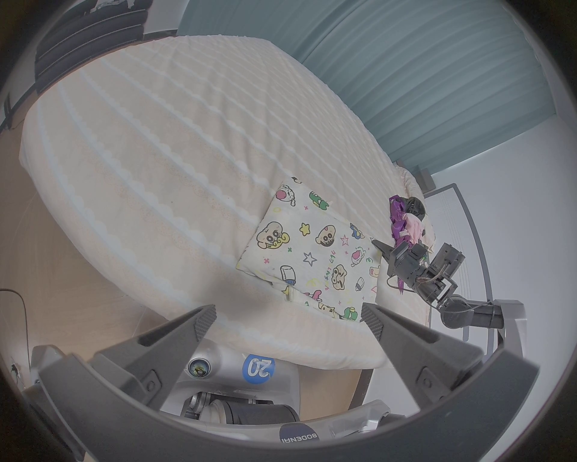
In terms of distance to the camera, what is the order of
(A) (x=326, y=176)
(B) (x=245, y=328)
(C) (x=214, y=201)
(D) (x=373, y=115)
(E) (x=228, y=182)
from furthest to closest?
1. (D) (x=373, y=115)
2. (A) (x=326, y=176)
3. (E) (x=228, y=182)
4. (C) (x=214, y=201)
5. (B) (x=245, y=328)

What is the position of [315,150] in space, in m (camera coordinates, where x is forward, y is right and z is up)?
(0.433, 0.083, 0.244)

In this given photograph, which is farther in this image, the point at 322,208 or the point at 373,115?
the point at 373,115

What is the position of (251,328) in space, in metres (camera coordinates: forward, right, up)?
(0.204, -0.054, -0.144)

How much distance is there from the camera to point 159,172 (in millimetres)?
183

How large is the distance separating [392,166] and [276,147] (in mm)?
1132

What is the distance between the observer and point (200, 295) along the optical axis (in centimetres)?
17.9

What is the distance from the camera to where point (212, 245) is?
0.205m

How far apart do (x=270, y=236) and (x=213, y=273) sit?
0.094 m

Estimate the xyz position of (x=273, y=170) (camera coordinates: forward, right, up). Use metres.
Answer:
(0.312, -0.029, 0.125)

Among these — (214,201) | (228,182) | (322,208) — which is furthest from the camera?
(322,208)

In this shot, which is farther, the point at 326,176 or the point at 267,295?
the point at 326,176

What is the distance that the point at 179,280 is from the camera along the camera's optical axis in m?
0.170

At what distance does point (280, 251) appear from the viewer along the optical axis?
0.225m

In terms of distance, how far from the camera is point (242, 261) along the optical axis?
0.210m

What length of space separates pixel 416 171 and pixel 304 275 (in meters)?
1.943

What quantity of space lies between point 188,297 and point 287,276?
0.455 ft

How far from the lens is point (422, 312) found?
2.280 feet

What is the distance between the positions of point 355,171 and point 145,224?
63.9cm

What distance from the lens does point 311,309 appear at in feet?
0.879

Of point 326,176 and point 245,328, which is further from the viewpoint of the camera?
point 326,176

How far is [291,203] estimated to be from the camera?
0.256 meters

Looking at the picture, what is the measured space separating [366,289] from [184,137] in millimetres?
478
